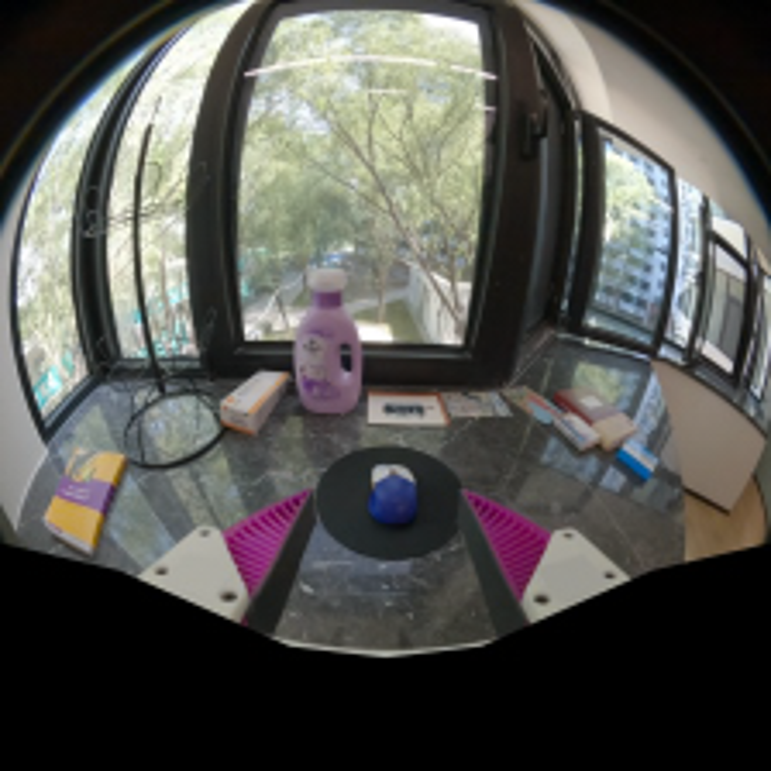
1. What gripper opening do I need for the pink bottle at pixel (x=321, y=380) (cm)? No need to be exact. Don't use digits.
Ten centimetres
